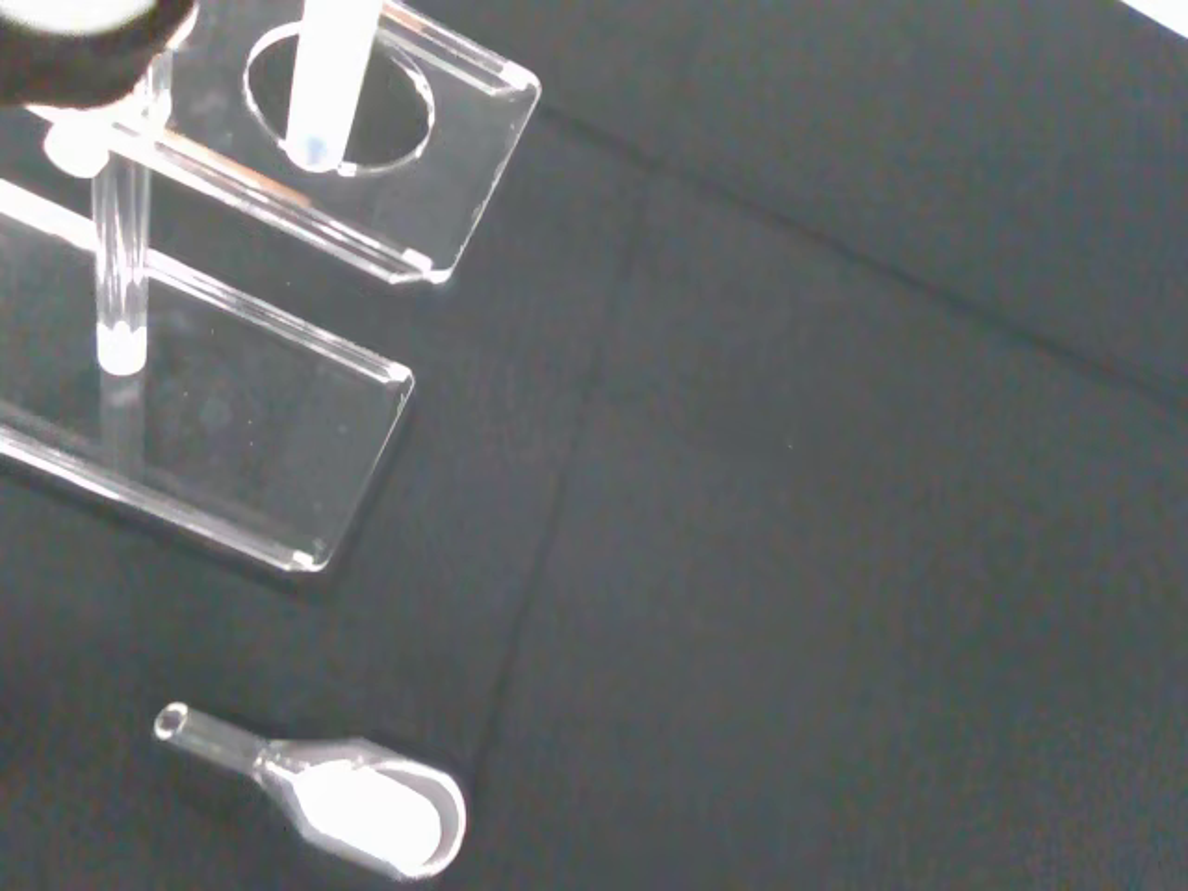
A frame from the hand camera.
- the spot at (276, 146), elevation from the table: 0.185 m.
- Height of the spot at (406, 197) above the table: 0.187 m.
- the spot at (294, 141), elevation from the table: 0.189 m.
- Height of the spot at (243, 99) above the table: 0.185 m.
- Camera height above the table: 0.405 m.
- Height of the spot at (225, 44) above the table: 0.187 m.
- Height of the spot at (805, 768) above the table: 0.000 m.
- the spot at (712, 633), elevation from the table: 0.000 m.
